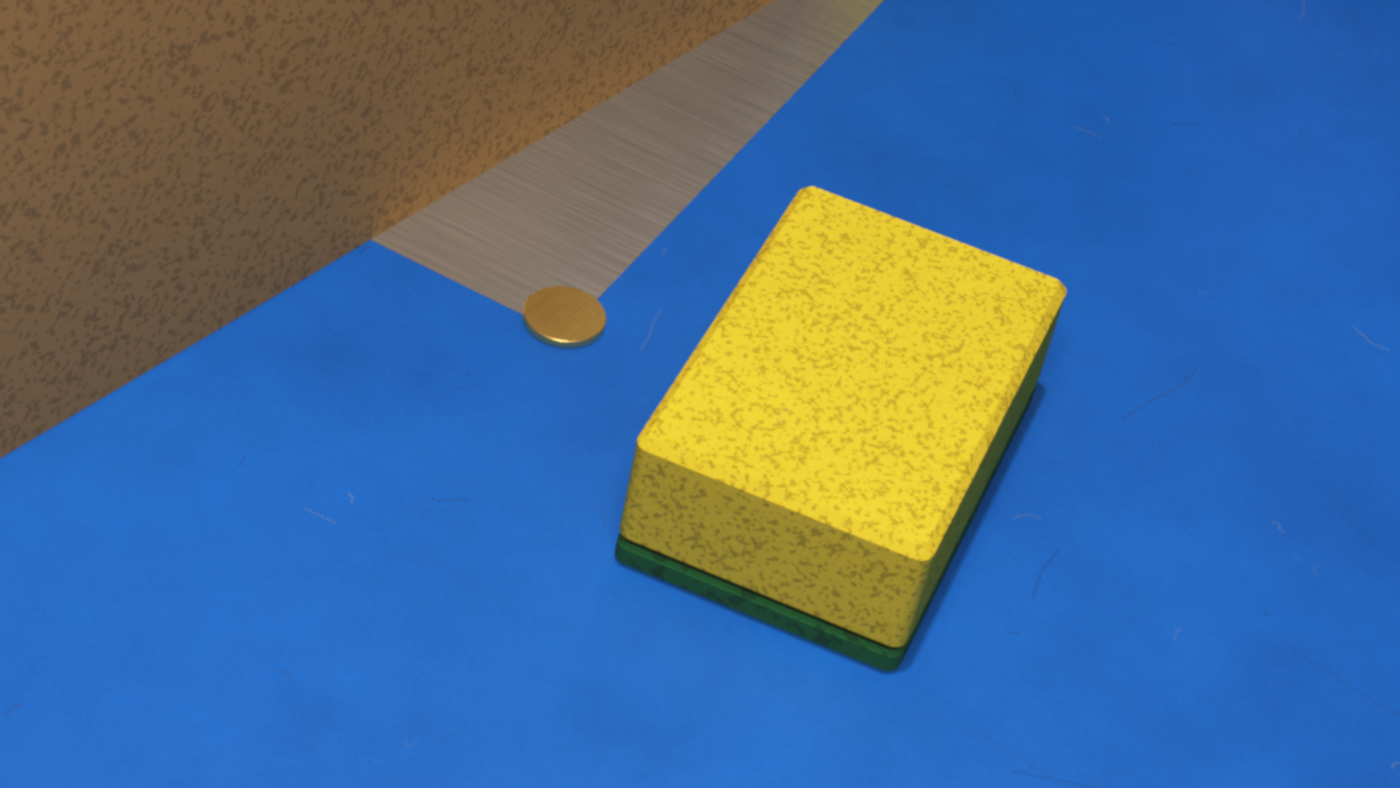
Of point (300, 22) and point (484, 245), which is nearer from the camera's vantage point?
point (300, 22)

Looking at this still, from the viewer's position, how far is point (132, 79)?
1.787 ft

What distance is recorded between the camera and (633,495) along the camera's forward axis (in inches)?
22.43

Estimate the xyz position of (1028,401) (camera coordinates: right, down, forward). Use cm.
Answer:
(7.1, 0.2, 63.1)

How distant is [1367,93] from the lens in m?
0.75

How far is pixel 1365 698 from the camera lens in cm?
58.9

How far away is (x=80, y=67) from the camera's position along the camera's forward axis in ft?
1.74

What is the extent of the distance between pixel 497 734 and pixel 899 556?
0.271 feet

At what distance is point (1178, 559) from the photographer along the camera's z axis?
0.61 metres

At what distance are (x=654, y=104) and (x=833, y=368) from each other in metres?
0.13

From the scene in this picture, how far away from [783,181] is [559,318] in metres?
0.08

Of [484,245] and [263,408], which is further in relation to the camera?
[484,245]

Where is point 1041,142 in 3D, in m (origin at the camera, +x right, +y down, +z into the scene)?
(0.083, -0.061, 0.710)

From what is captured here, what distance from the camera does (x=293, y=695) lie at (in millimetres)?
545

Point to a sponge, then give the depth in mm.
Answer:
(839, 426), 572 mm

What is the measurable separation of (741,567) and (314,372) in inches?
4.11

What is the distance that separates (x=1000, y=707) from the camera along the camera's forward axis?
571 millimetres

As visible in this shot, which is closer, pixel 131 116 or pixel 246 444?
pixel 131 116
